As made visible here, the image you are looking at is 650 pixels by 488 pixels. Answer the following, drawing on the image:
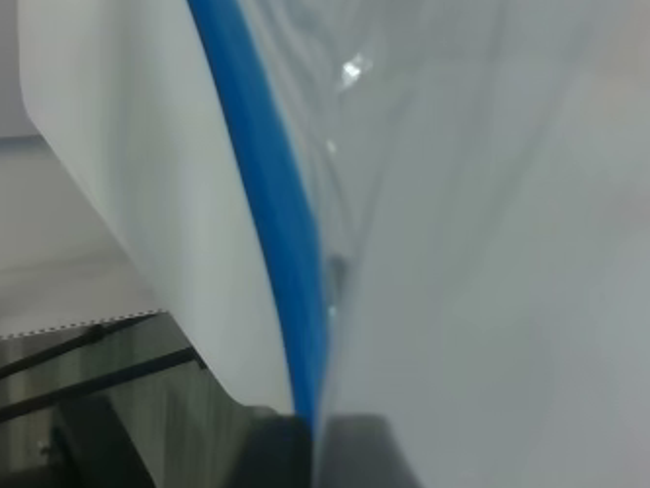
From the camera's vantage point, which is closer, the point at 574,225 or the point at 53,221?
the point at 574,225

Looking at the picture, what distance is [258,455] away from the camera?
107mm

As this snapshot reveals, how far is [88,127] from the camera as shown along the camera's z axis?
65.7 cm

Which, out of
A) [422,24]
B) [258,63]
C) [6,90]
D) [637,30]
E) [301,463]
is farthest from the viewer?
[6,90]

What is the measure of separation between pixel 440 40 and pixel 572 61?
5.6cm

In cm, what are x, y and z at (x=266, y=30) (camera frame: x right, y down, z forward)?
(-2.2, -7.9, 43.4)

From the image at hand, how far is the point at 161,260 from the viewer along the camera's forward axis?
586mm

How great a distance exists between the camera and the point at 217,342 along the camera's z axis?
0.535 metres

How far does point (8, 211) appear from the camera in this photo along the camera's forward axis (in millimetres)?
1264

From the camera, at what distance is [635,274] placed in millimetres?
298

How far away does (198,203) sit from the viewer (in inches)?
20.84

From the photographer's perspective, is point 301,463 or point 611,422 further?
point 611,422

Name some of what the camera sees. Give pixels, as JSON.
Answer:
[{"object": "strip", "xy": [241, 114]}]

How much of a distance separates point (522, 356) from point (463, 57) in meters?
0.088

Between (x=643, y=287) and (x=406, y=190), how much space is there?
9.6 centimetres

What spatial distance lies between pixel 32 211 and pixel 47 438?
705 millimetres

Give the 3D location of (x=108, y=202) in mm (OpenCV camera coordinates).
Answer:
(-119, -23, 649)

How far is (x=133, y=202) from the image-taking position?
60.9 centimetres
